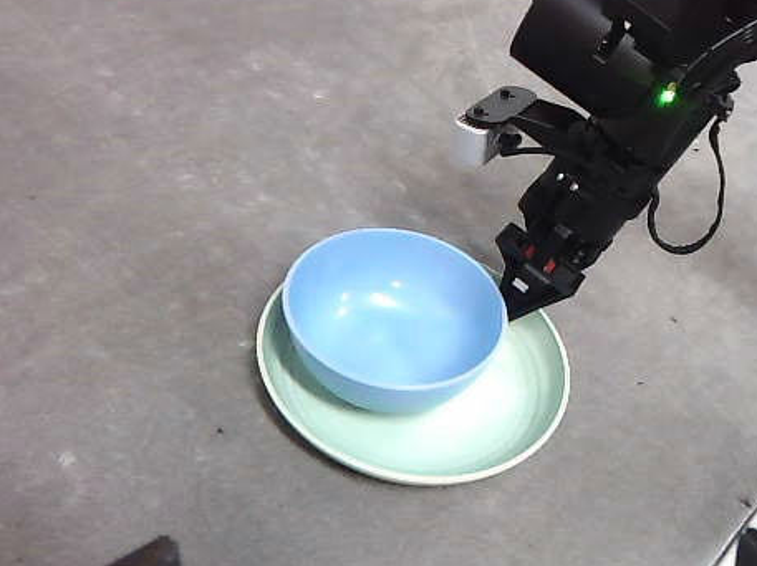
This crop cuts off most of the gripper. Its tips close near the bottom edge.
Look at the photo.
[request] Compute the distance along the gripper's forward axis from the finger tips to the blue bowl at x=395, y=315. (Unit: m) Roughly is fine. Answer in a sentence.
[reply] The forward offset of the blue bowl from the gripper's fingertips along the gripper's pointing direction is 0.39 metres.
[request] Advance the TCP 0.15 metres along its approach direction: would it remain short of the green plate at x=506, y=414?
[reply] Yes
[request] how far is the blue bowl off the gripper centerline, left or right, in m? Roughly is fine. Answer in a sentence.
[reply] In the left-right direction, the blue bowl is displaced from the claw by 0.05 metres left.
[request] If you want to line up with the green plate, is it a left or a right move? Answer in a sentence.
[reply] The side of the gripper that the green plate is on is the right.
